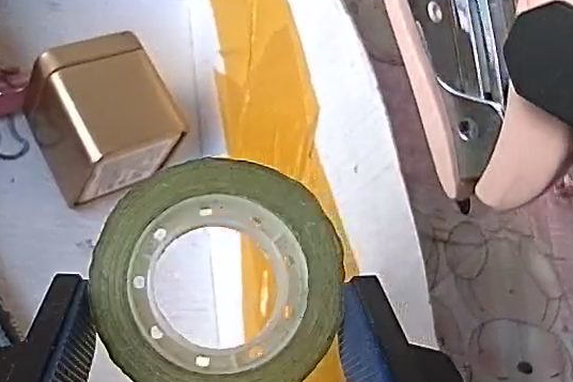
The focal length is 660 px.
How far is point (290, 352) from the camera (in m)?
0.12
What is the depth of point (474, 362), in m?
0.31
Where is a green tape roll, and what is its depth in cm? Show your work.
Position in the image: (241, 196)
Edge pixels: (90, 284), (341, 284)
Apparent size = 341 - 90 = 251 px
True size ≈ 4.7 cm
Depth = focal length · true size / apparent size = 660 · 4.7 / 251 = 12.4 cm
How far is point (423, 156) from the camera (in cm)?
37.5
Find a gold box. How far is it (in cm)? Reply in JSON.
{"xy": [104, 119], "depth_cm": 24.6}
